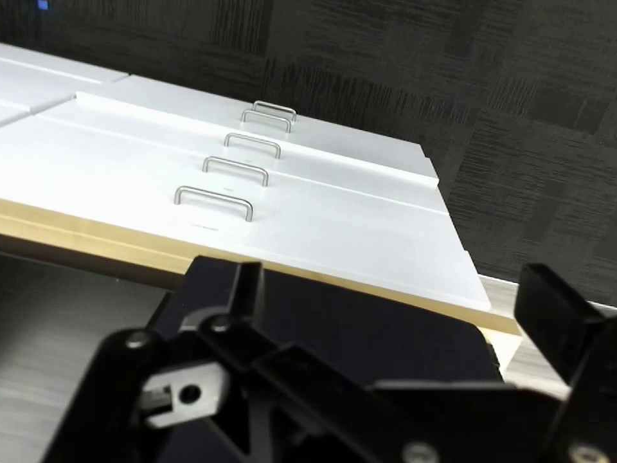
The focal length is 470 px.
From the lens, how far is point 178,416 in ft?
0.370

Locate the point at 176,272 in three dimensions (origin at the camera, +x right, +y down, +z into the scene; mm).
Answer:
(-156, 48, 554)

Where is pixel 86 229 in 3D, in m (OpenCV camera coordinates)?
(-0.261, -0.002, 0.552)

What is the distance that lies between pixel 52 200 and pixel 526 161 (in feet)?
4.038

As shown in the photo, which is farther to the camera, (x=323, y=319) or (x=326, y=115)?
(x=326, y=115)

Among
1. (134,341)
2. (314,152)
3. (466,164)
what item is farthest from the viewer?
(466,164)

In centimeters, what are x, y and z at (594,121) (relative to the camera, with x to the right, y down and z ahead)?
(77.9, -30.0, 129.4)

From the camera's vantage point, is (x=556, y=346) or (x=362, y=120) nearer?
(x=556, y=346)

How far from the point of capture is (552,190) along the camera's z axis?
1394 millimetres

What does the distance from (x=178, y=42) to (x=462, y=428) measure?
1.363 meters

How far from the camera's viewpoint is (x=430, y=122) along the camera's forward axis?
1.330m

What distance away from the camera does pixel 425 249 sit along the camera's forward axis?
0.711 metres

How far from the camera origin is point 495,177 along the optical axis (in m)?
1.389

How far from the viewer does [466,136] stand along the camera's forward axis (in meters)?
1.340

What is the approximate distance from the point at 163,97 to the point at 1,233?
611 millimetres

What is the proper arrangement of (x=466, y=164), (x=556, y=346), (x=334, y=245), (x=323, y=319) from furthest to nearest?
(x=466, y=164)
(x=334, y=245)
(x=323, y=319)
(x=556, y=346)

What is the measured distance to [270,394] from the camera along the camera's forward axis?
8.9cm

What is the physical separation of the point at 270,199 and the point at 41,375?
1.288ft

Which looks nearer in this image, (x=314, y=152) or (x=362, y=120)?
(x=314, y=152)

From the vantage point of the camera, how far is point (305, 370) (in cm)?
9.2

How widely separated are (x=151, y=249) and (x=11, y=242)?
0.512 feet

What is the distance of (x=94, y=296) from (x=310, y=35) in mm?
952

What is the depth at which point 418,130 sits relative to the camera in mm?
1342
